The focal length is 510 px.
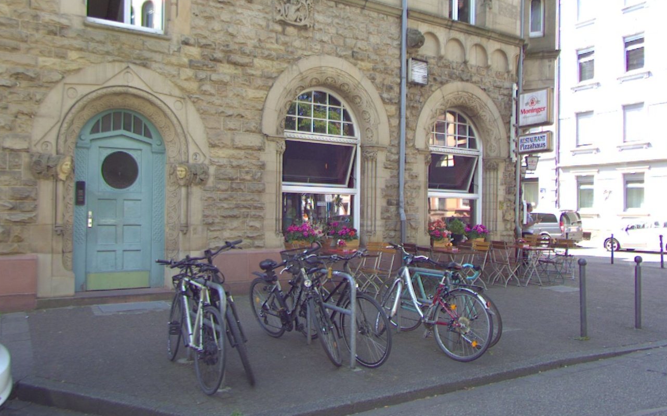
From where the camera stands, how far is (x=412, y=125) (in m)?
10.6

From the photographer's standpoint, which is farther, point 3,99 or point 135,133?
point 135,133

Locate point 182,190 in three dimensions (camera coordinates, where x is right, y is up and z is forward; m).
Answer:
(-2.42, 0.27, 7.99)

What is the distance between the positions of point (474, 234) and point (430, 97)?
3.11 metres

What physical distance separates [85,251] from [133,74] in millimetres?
2722

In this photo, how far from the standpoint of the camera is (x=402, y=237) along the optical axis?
1050 cm

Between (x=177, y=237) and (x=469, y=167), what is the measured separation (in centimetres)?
726

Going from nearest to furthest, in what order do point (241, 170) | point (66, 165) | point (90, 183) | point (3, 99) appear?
point (3, 99), point (66, 165), point (90, 183), point (241, 170)

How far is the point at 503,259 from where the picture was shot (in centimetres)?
1065

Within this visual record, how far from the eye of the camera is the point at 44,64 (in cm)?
681

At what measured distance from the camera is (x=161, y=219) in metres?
8.13

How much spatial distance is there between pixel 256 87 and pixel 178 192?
2201 millimetres

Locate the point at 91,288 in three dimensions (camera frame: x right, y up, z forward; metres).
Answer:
(-3.73, -1.19, 7.56)

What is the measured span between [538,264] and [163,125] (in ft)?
33.9

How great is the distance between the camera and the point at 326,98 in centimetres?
957

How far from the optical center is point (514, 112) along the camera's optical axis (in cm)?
1219

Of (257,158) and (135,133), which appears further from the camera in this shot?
(257,158)

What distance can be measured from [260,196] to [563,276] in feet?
23.3

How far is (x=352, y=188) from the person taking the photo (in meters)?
10.2

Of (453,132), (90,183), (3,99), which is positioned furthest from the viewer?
(453,132)

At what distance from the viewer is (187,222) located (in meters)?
7.99

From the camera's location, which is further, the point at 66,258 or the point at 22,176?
the point at 66,258

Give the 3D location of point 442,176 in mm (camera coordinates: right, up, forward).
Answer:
(2938, 822, 14269)
